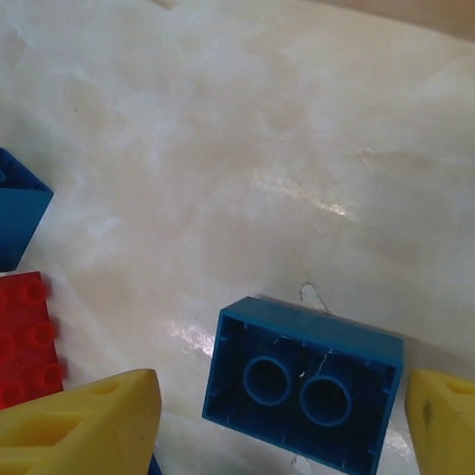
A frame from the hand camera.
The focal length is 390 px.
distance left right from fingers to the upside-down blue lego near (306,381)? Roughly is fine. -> 6 mm right
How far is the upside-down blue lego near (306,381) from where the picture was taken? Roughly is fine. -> approx. 100 mm
